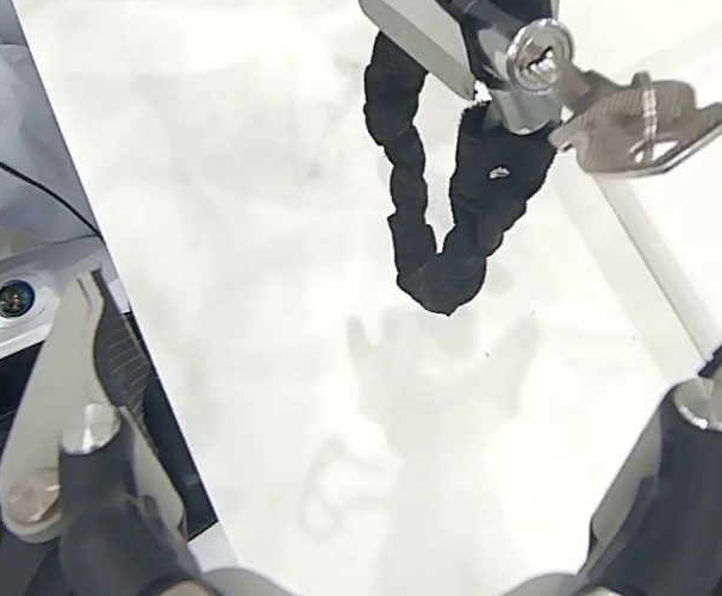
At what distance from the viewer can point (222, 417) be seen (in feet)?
1.485

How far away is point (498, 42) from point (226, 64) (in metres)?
0.385

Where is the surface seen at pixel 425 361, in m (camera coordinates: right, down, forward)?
(0.047, 0.049, 0.440)

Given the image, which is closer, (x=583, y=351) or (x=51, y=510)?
(x=51, y=510)

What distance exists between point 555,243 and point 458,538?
231 mm

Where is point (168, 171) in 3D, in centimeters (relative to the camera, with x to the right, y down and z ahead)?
(-15.8, -10.3, 47.3)

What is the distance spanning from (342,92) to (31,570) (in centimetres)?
43.2

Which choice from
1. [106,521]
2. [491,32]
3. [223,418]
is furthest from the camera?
[223,418]

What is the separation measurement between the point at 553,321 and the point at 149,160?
1.143ft

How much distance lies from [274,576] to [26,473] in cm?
39.0

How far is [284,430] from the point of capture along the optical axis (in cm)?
44.7

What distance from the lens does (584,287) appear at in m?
0.431

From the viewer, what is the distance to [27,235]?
2.357 feet

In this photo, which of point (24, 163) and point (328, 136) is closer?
point (328, 136)

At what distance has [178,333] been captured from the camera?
0.462 m

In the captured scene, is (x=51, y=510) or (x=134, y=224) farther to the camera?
(x=134, y=224)

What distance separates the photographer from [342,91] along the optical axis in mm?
462

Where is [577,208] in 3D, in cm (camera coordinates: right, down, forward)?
(16.9, -7.0, 43.6)

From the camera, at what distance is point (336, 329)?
449 millimetres

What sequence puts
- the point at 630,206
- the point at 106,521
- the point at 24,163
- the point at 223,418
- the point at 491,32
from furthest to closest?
the point at 24,163
the point at 223,418
the point at 630,206
the point at 491,32
the point at 106,521

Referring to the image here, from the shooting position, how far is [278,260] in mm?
458

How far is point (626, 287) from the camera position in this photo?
427mm

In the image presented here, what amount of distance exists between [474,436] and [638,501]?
1.206ft
